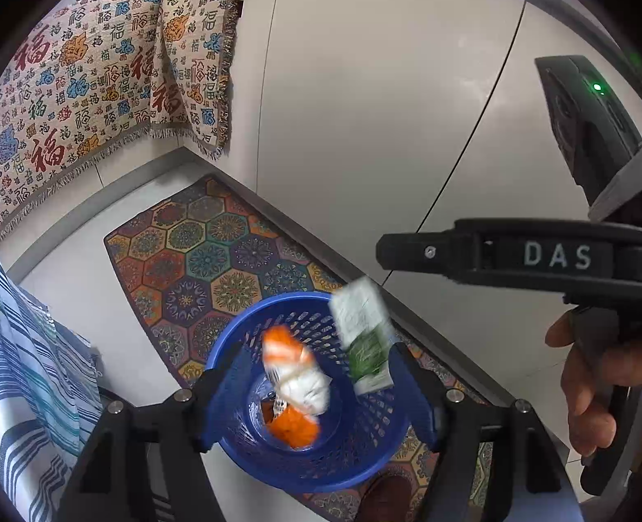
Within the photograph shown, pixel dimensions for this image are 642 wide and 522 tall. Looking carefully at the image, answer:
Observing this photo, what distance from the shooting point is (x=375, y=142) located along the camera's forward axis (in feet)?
1.188

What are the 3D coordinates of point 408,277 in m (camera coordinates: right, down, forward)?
(0.173, 0.031, 0.475)

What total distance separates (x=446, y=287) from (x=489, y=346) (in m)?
0.171

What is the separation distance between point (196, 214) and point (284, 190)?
35.3 cm

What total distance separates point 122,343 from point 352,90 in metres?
0.722

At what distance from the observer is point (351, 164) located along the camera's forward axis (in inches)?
16.45

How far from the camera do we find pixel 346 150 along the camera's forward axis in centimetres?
40.7

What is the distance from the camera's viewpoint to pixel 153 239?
640 millimetres

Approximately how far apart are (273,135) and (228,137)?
188 millimetres

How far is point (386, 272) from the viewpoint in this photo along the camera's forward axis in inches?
20.06

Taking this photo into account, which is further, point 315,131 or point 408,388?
point 315,131

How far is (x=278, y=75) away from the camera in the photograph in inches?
15.16

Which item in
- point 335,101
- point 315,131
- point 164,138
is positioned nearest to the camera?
point 335,101

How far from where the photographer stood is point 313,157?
0.462m

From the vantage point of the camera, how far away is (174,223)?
0.692m

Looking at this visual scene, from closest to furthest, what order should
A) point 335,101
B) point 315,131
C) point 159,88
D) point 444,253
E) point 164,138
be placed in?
point 444,253 < point 335,101 < point 315,131 < point 159,88 < point 164,138

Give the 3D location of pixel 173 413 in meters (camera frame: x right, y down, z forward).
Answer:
(-0.048, 0.048, 0.059)

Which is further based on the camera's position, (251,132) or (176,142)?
(176,142)

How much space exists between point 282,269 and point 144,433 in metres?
0.612

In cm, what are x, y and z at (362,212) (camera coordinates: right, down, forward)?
(7.8, -9.3, 46.6)

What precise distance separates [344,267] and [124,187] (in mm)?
850

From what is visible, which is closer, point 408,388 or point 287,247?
point 408,388

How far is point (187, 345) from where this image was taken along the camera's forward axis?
1.592ft
